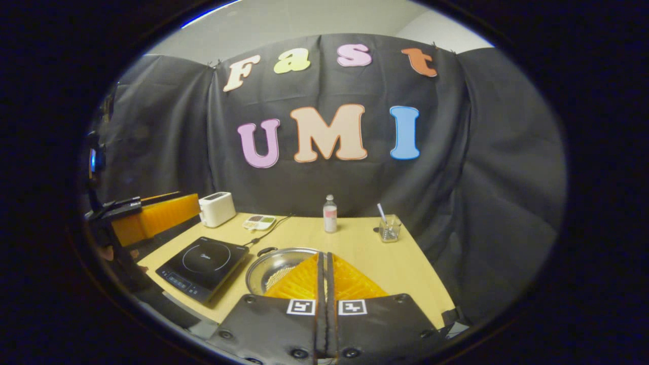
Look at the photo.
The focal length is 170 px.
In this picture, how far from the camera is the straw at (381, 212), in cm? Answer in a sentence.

The depth of the straw at (381, 212) is 63.7 cm.

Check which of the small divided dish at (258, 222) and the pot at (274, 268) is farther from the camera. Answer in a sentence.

Of the small divided dish at (258, 222) and the pot at (274, 268), the more remote from the camera is the small divided dish.

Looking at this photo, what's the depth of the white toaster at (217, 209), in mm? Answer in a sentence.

Looking through the camera, the white toaster at (217, 209) is about 682 mm away.

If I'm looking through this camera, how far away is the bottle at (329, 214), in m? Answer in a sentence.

The estimated depth of the bottle at (329, 214) from the camera is 0.684 m.

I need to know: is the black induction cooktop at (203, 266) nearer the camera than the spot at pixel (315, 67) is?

Yes.

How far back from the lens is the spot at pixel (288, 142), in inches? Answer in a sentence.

The camera is separated from the spot at pixel (288, 142) by 30.5 in.

